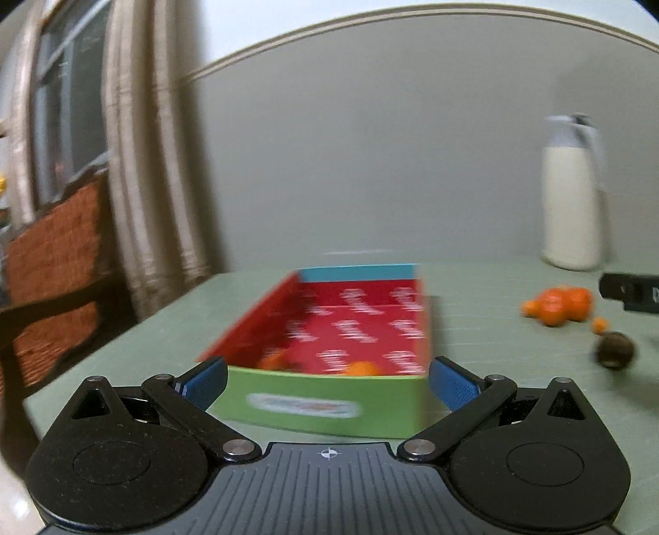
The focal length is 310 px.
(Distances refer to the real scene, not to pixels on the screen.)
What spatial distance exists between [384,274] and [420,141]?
329 mm

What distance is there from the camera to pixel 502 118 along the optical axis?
48.1 centimetres

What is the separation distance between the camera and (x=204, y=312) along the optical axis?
0.494m

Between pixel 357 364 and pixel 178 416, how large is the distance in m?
0.182

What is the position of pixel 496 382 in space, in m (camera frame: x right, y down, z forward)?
(0.056, 0.033, 0.089)

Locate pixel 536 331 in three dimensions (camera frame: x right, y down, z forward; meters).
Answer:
(0.238, 0.054, 0.291)

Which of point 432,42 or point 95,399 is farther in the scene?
point 432,42

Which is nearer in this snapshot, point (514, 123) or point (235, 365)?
point (235, 365)

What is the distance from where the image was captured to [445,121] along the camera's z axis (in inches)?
20.57

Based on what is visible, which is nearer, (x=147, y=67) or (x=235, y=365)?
(x=235, y=365)

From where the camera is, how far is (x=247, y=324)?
0.996ft

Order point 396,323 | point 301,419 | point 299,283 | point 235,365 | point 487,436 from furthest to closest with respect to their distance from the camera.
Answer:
point 299,283 > point 396,323 > point 235,365 > point 301,419 > point 487,436

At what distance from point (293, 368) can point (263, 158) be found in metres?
0.537

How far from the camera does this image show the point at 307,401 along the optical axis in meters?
0.203

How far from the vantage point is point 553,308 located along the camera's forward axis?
279mm

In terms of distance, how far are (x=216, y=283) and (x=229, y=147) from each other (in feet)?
1.111

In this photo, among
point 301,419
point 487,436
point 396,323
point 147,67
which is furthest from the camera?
point 147,67

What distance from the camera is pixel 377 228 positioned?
2.105 ft

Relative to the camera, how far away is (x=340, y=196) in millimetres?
644

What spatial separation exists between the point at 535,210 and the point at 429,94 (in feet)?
1.049

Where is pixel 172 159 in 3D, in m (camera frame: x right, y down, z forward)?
(-0.383, -0.306, 0.645)

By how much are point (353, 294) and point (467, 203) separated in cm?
33.3

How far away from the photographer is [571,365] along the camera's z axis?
0.729 feet
